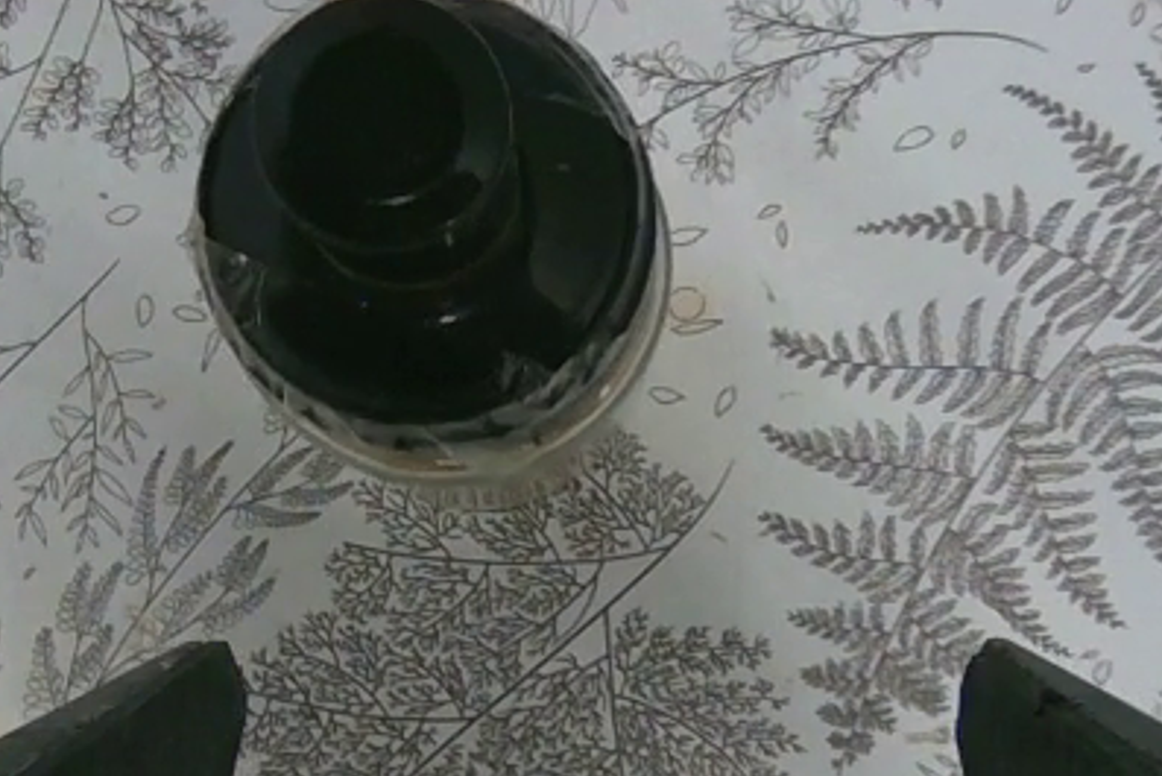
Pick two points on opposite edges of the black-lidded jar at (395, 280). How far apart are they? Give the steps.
Real size ≈ 5.6 cm
Edges: (289, 414), (580, 50)
Size in pixels = √((580 - 289)² + (414 - 50)²) = 466 px
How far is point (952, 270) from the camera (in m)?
0.26
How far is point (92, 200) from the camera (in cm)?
26.2
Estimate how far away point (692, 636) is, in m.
0.26
